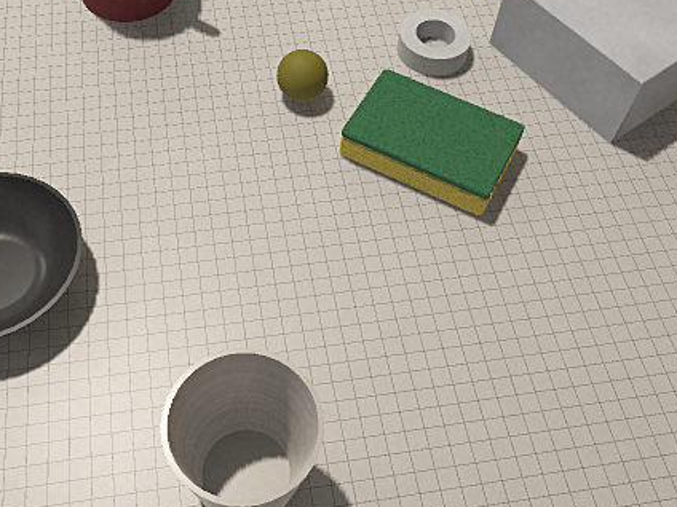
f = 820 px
[request] Give the depth of the cup at pixel (243,432) relative to the camera. Use mm. Digits only.
[reply] 491
[request] How far apart, point to point, are the cup at pixel (243,432) and the spot at pixel (136,416), in mm? Digits only.
[reply] 66
[request] Tell me the distance from the viewpoint to the box at pixel (610,32). Use mm. Digits only.
[reply] 604
[request] Is the spot at pixel (229,418) or the spot at pixel (195,177) the nearer one?
[reply] spot at pixel (229,418)
[request] Would you say the spot at pixel (455,3) lies more than 900 mm from where the camera is?
[reply] no
[request] Find the depth of the spot at pixel (136,416). Use mm. Digits only.
[reply] 495
[request] Say which is nearer to the lens: the spot at pixel (187,469) or the spot at pixel (110,7).
[reply] spot at pixel (187,469)
[request] Give the depth of the spot at pixel (572,490) relative to the camera. Use mm. Digits only.
[reply] 494
